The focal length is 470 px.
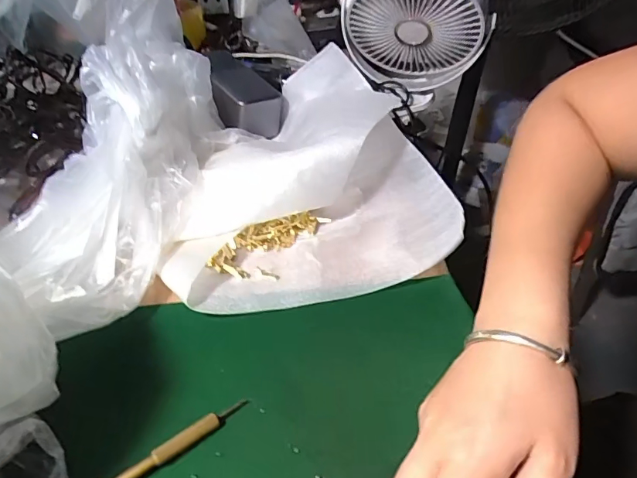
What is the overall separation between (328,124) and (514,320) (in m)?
0.239

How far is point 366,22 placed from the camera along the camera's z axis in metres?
0.518

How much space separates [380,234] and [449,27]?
0.261 m

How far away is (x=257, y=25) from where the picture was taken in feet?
1.985

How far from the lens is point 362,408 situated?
29.6 centimetres

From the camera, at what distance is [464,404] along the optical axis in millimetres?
229

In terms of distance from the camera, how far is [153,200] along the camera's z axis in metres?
0.376

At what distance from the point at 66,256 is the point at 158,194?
86 millimetres

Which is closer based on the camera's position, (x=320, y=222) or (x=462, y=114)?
(x=320, y=222)

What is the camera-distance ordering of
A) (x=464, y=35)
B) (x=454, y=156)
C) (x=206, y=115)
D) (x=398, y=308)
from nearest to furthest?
(x=398, y=308), (x=206, y=115), (x=464, y=35), (x=454, y=156)

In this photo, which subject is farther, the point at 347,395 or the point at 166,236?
the point at 166,236

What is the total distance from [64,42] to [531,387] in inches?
23.54

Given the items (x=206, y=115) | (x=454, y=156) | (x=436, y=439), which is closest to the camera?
(x=436, y=439)

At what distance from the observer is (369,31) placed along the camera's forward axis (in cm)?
52.9

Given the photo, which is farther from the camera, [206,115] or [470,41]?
[470,41]

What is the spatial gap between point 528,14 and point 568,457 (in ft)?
2.812

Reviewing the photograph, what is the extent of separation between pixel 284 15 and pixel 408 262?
38.2 cm

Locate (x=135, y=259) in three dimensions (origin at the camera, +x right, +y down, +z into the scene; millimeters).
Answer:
(-138, 15, 349)

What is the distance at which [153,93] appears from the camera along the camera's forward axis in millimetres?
387

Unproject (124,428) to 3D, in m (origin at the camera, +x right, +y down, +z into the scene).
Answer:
(-0.123, 0.119, 0.291)

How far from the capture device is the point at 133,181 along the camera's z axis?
36.5 centimetres

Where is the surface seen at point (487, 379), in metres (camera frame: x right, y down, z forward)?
(0.082, 0.068, 0.232)

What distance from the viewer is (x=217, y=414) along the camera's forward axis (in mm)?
287
